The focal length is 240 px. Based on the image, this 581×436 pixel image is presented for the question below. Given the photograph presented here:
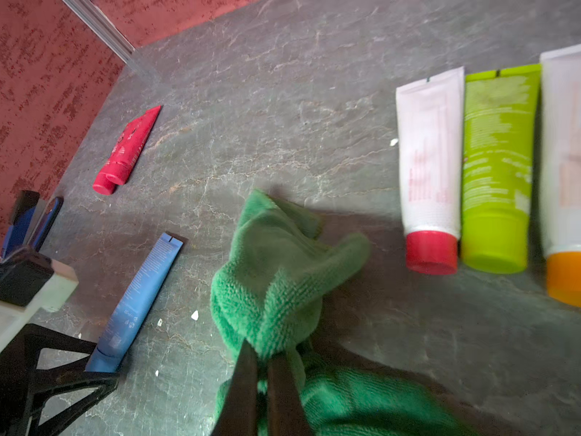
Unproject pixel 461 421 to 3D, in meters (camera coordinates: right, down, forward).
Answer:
(0.093, 0.105, 0.149)

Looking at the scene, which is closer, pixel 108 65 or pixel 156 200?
pixel 156 200

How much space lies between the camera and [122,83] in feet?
1.77

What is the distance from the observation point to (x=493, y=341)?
15.8 centimetres

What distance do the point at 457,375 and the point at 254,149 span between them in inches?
9.97

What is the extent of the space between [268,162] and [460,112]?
0.559 ft

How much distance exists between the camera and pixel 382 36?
275 millimetres

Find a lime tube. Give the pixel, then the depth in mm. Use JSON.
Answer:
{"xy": [499, 169], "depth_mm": 165}

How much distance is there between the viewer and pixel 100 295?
30.3 cm

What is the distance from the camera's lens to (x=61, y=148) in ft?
1.75

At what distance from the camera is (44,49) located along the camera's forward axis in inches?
19.08

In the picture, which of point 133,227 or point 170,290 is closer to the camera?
point 170,290

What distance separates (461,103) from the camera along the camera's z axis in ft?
0.66

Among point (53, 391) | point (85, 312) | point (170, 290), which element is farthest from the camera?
point (85, 312)

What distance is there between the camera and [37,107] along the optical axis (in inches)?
19.13

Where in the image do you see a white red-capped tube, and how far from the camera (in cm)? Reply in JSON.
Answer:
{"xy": [428, 169], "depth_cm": 18.1}

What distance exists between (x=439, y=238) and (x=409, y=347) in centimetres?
6.9

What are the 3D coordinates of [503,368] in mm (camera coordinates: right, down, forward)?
(118, 79, 153)

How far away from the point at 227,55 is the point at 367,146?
0.30 m

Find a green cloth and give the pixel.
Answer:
[281, 271]

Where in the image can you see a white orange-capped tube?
(579, 169)
